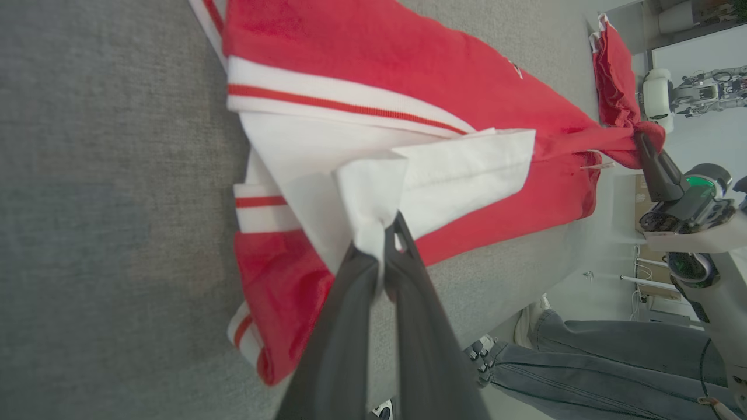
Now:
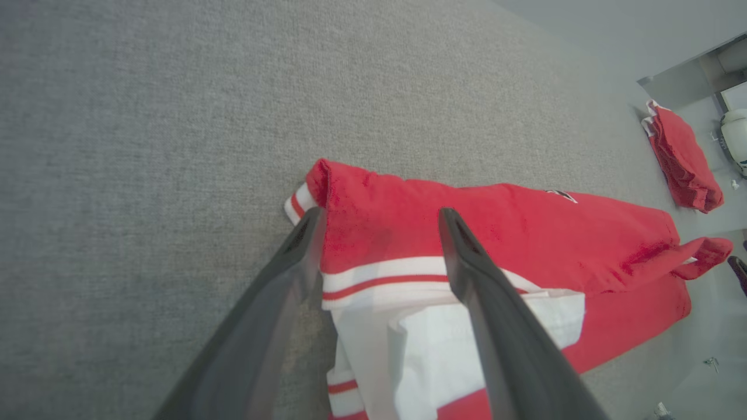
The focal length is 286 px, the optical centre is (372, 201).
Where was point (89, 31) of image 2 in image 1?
out of view
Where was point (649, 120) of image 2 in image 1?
[597, 35]
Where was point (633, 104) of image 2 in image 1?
[586, 17]
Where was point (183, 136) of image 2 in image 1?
out of view
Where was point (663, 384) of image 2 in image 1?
[559, 270]
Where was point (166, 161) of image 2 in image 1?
out of view
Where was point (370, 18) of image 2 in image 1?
out of view
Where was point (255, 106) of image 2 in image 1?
out of view
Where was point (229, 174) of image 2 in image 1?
out of view
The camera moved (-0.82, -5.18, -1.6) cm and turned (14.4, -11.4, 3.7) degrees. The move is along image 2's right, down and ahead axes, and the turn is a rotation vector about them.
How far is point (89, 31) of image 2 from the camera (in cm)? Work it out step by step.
Same point in image 1: out of view, so can't triangulate
Estimated depth ≈ 12.3 cm
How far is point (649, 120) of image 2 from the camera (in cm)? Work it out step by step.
Same point in image 1: (597, 35)
Lens distortion: too large to triangulate
Estimated depth ≈ 40.5 cm
